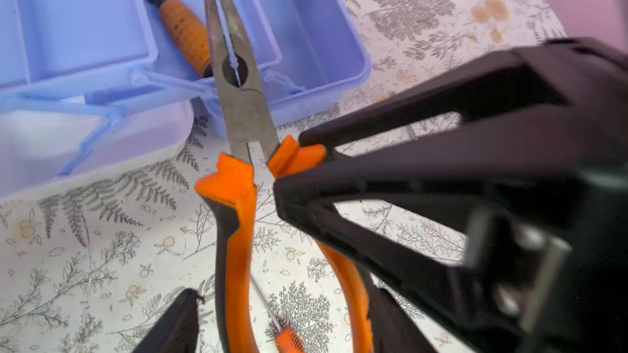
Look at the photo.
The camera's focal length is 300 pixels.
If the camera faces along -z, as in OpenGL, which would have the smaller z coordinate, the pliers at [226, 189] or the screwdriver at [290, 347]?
The screwdriver.

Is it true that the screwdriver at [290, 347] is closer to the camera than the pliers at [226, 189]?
No.

